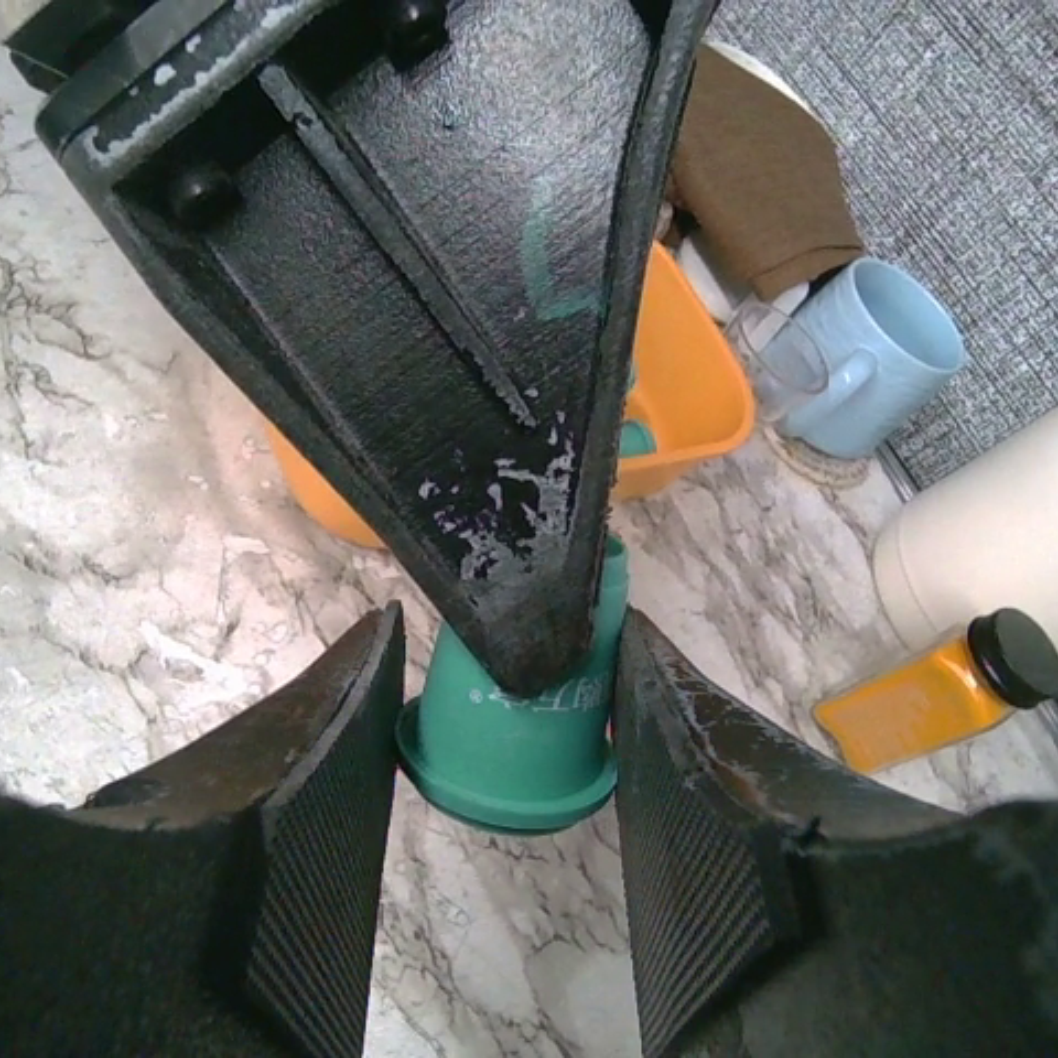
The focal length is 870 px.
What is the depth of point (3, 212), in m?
0.37
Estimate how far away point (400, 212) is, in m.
0.10
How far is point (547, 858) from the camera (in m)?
0.34
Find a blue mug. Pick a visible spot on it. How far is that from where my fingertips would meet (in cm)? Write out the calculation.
Where the fingertips would meet: at (487, 639), depth ≈ 14.9 cm
Blue mug: at (909, 364), depth ≈ 49.0 cm
Forward = object depth - fingertip depth = 49.0 - 14.9 = 34.1 cm
Right of the fingertips ≈ 22.7 cm
Down from the fingertips ≈ -11.4 cm
Straight-line distance = sqrt(forward^2 + right^2 + down^2) = sqrt(34.1^2 + 22.7^2 + (-11.4)^2) = 42.5 cm
